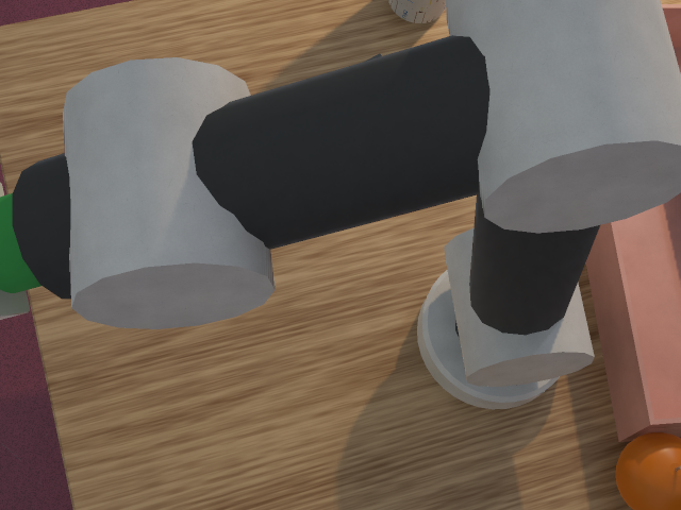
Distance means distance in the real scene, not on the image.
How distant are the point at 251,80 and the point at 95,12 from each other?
0.553ft

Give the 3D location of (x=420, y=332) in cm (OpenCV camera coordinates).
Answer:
(7.0, 6.8, 92.2)

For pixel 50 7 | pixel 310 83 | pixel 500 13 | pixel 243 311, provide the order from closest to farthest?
pixel 500 13
pixel 310 83
pixel 243 311
pixel 50 7

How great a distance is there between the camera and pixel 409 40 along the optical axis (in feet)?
3.451

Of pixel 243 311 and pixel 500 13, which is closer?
pixel 500 13

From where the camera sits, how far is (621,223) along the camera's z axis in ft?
3.278

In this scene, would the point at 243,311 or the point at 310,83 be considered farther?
the point at 243,311

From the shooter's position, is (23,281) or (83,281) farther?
(23,281)

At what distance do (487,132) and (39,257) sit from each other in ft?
0.786

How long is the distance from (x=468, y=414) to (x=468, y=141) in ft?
1.564

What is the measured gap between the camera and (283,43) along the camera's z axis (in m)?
1.037

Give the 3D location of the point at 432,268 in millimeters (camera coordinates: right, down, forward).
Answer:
(85, 12, 967)

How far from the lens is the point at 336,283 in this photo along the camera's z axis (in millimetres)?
953

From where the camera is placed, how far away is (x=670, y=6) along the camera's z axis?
1006 millimetres

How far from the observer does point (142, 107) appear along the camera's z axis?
521mm

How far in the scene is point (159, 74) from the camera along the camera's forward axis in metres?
0.528

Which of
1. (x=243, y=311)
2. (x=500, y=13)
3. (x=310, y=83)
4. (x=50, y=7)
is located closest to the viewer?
(x=500, y=13)

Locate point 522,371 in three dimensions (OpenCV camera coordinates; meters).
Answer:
(0.146, 0.093, 0.844)

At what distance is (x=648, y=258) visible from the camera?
3.244ft

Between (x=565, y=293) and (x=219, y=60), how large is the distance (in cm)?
45.6

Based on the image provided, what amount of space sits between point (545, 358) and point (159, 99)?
0.412 metres

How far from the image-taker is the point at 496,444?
0.915 meters

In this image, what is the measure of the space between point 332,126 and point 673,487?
0.509 meters
